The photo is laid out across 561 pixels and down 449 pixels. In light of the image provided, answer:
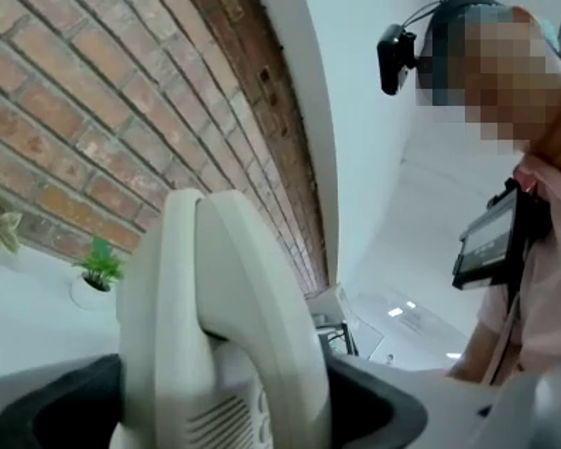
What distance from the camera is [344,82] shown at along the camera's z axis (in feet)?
1.859

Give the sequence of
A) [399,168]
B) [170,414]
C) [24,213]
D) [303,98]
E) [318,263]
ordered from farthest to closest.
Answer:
[399,168] > [318,263] > [303,98] > [24,213] > [170,414]

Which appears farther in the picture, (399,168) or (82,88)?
(399,168)

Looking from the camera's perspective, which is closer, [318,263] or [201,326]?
[201,326]

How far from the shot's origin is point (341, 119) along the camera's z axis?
2.099ft

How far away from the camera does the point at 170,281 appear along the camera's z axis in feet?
0.211

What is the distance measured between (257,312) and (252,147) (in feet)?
1.892

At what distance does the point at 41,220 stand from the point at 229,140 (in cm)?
43.6

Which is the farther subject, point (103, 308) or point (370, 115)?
point (370, 115)

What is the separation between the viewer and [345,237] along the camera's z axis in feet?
4.580

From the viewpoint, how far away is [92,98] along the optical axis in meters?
0.228

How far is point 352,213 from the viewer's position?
4.146 ft

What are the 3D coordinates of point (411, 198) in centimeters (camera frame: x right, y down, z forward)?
(153.9, -32.7, 247.4)

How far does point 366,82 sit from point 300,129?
0.291 m

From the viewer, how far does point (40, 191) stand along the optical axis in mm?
199

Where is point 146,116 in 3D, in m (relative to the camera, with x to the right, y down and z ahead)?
(-0.225, -0.204, 0.316)

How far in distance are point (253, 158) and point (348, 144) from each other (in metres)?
0.366

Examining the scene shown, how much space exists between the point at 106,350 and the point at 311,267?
150.0 centimetres

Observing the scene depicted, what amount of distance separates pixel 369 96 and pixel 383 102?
0.802 feet

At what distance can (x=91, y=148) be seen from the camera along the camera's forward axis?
254 mm

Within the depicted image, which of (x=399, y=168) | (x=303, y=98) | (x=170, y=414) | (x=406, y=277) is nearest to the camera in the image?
(x=170, y=414)

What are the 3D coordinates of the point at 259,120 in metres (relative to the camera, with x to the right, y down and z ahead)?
(-0.047, -0.280, 0.560)

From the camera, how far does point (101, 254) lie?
224 mm
